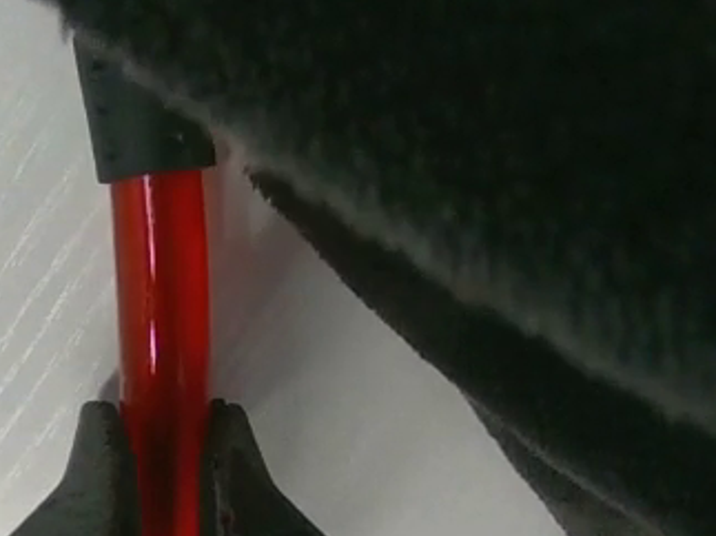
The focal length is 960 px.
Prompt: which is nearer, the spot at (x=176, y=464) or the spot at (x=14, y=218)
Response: The spot at (x=176, y=464).

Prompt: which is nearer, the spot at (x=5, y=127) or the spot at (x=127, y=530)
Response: The spot at (x=127, y=530).

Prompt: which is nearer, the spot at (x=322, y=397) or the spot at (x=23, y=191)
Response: The spot at (x=23, y=191).

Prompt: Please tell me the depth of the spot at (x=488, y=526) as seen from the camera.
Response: 17.4 centimetres.

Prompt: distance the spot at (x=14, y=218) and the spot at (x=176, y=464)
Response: 5.0 centimetres.

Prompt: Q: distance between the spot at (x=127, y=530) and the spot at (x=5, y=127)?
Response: 6.9 centimetres.

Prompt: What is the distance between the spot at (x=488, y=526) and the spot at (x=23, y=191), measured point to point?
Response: 9.9 centimetres.

